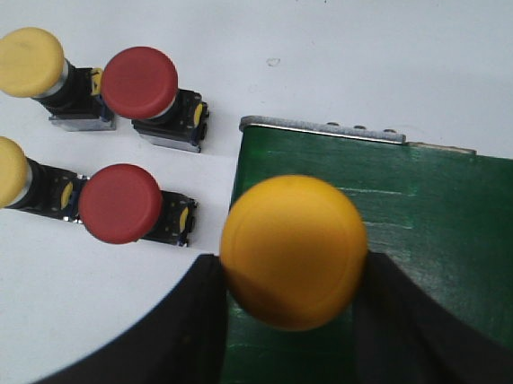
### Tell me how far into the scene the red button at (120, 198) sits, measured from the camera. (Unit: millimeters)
Looks like 204 millimeters.

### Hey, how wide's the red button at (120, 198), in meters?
Roughly 0.037 meters.

